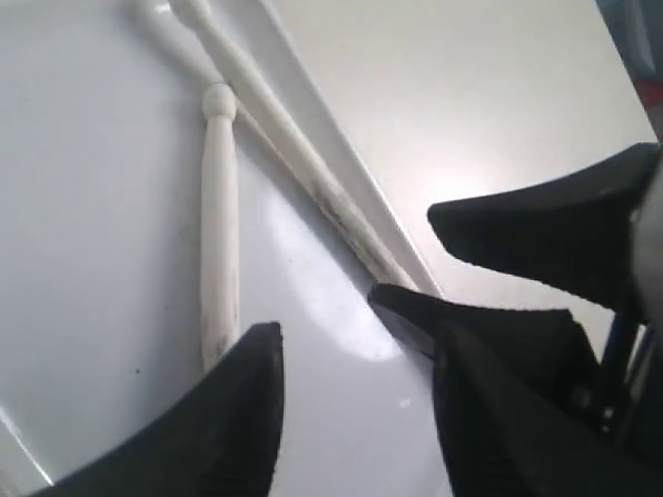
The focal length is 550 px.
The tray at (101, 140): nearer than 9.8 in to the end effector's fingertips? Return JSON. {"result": true}
